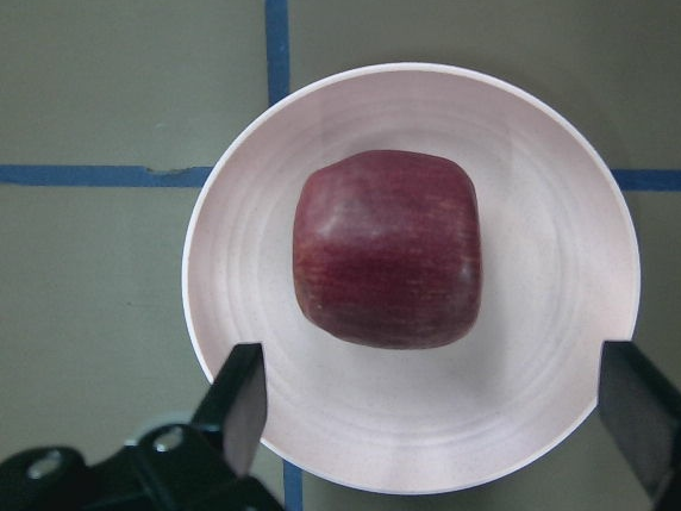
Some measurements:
### Does the apple appear on the left or right relative to the tool tip? Answer in a sentence.
Compared with the jaws, the apple is off to the left.

### Alignment to the plate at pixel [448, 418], two components please: lateral and vertical. Roughly is fine. Answer in a sentence.
Before approaching the plate, the arm must first move 1 centimeter to the right and 8 centimeters down.

### Advance the TCP 7 centimeters along its approach direction: would it remain short of the plate? True or false?
True.

### After going 1 centimeter forward, am I still short of the apple? True or false?
True.

